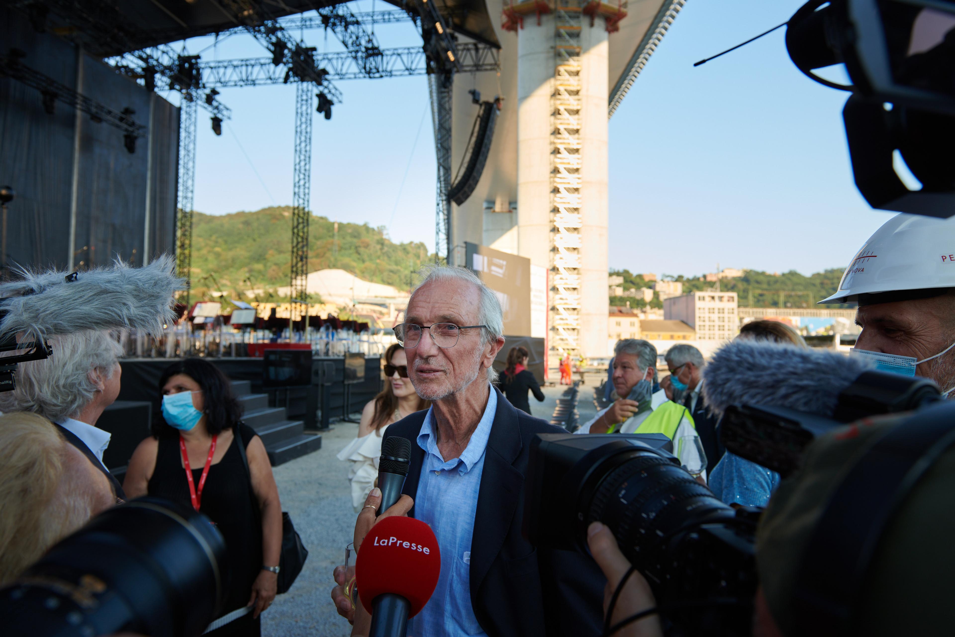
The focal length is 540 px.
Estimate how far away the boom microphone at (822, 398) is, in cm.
61.5
